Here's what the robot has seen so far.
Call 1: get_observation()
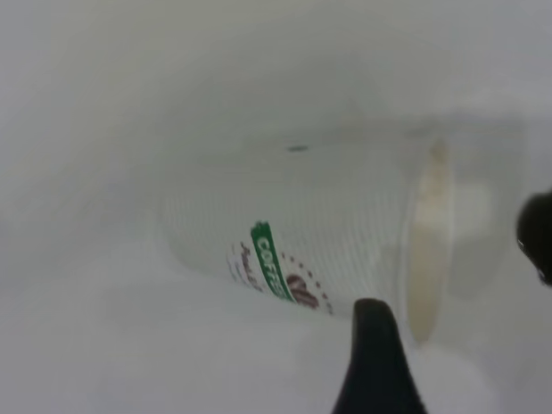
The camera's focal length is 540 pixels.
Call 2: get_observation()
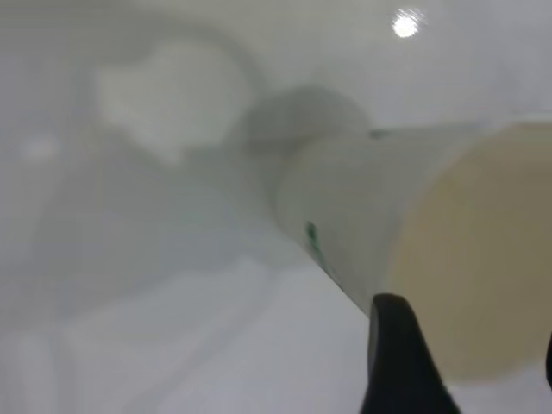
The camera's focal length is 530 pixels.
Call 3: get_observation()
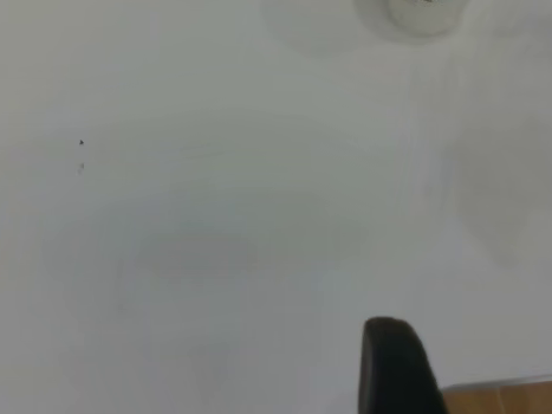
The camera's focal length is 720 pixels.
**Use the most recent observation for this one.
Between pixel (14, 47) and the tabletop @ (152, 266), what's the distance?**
Roughly 22.4 cm in a straight line.

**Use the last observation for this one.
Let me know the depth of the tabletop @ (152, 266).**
Maybe 50.7 cm.

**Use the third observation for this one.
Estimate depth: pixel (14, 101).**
Pixel (14, 101) sits about 56.0 cm away.

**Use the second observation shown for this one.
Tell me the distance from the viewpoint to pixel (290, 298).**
The depth is 29.0 cm.

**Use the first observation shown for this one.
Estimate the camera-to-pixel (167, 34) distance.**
I'd say 33.1 cm.

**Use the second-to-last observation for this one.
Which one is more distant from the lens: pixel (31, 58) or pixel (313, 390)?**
Pixel (313, 390).

